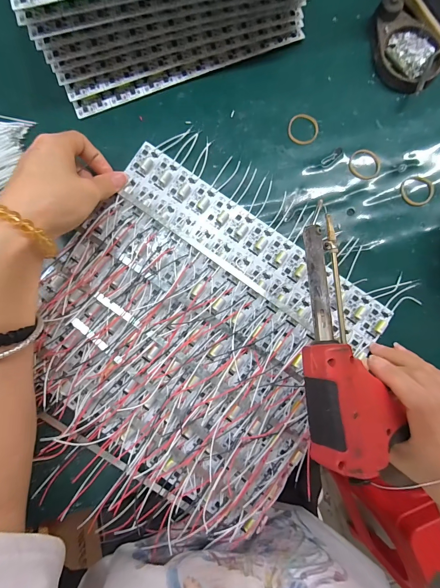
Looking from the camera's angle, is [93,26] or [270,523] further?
[270,523]

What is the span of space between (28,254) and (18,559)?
0.196m

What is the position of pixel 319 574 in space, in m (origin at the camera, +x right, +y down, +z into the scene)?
(0.073, 0.204, 0.208)

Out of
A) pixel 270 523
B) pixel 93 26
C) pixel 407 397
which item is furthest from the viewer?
pixel 270 523

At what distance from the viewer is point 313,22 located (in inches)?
11.91

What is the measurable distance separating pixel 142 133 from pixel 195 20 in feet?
0.351

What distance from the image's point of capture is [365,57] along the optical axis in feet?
0.982

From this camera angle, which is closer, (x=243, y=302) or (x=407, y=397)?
(x=407, y=397)

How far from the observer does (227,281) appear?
272 mm

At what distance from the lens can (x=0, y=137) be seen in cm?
28.0

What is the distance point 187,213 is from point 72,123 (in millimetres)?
149

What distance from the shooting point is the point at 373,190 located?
0.284 m

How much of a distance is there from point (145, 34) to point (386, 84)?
24.6 centimetres

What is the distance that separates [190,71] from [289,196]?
16.5 centimetres

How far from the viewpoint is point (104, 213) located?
272mm

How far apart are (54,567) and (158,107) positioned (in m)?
0.388

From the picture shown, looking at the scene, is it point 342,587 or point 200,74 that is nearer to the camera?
point 342,587

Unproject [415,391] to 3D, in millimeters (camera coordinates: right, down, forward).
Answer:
(132, 66, 193)

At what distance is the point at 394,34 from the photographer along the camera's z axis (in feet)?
0.973

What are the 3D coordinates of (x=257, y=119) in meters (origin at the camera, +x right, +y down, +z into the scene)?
(0.039, -0.178, 0.292)

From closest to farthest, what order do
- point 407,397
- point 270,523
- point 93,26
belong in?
point 407,397
point 93,26
point 270,523

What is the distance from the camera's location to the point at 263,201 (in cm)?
27.7

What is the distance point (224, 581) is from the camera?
0.633 ft
